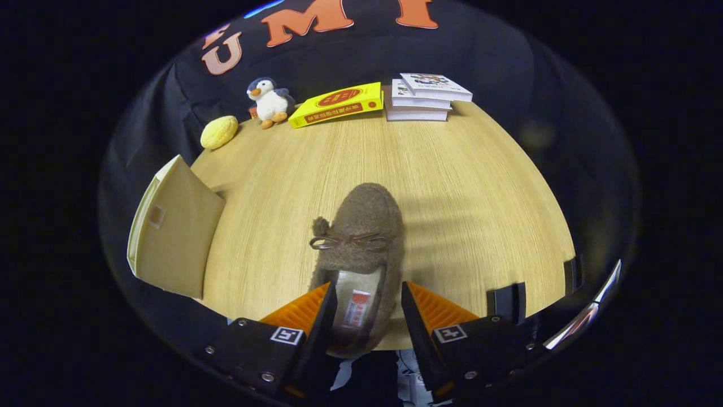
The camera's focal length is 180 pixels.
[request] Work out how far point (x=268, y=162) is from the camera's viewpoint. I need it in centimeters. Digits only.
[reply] 39.8
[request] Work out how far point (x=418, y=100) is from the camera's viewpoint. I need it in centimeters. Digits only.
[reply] 36.7
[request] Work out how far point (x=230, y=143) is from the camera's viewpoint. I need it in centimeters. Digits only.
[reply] 53.2
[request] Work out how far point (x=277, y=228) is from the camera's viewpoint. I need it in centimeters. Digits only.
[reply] 28.5
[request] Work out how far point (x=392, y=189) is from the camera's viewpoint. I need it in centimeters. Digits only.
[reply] 29.7
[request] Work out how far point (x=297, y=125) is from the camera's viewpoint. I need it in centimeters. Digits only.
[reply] 45.7
